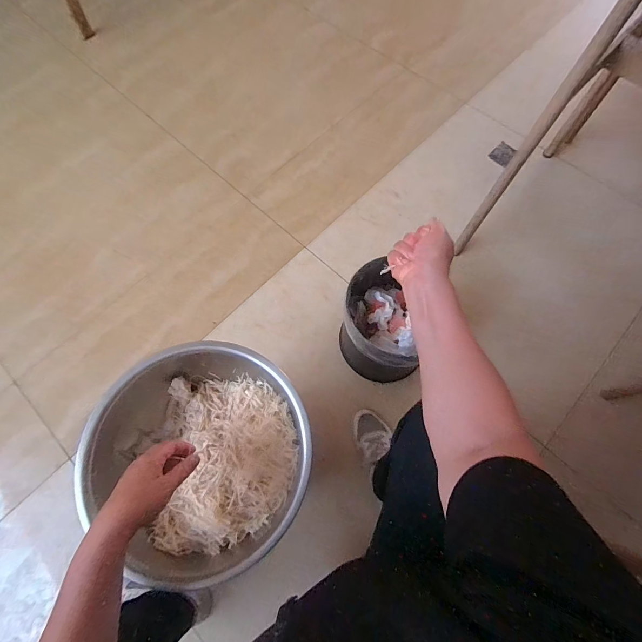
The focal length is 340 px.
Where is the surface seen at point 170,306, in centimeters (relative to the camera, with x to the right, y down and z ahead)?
(-43.3, -4.1, 98.3)

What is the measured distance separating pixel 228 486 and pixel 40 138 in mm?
1422

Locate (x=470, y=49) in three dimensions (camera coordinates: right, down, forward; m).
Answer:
(0.588, -1.068, 1.342)

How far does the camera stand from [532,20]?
4.347 feet

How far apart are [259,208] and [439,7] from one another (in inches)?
51.71

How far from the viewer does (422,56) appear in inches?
54.16

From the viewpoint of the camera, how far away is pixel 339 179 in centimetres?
113.7

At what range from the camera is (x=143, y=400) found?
58.2 centimetres

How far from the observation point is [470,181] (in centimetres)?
105.5

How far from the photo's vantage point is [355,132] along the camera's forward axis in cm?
122.1

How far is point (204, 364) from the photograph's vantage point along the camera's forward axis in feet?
2.09

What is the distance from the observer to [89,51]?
1408mm

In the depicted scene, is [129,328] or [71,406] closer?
[71,406]

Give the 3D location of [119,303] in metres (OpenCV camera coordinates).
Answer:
(-0.598, -0.051, 1.013)

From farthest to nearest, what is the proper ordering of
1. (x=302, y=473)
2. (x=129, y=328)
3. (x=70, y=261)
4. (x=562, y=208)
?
(x=562, y=208)
(x=70, y=261)
(x=129, y=328)
(x=302, y=473)

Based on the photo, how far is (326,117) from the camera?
49.34 inches

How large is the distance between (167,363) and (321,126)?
3.397 ft

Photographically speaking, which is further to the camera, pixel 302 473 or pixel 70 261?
pixel 70 261

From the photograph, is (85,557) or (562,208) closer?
(85,557)

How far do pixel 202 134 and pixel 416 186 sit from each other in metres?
0.77

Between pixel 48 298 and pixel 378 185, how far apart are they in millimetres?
1083

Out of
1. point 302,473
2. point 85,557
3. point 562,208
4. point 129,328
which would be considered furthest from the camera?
point 562,208

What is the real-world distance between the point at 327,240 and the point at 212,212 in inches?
15.14
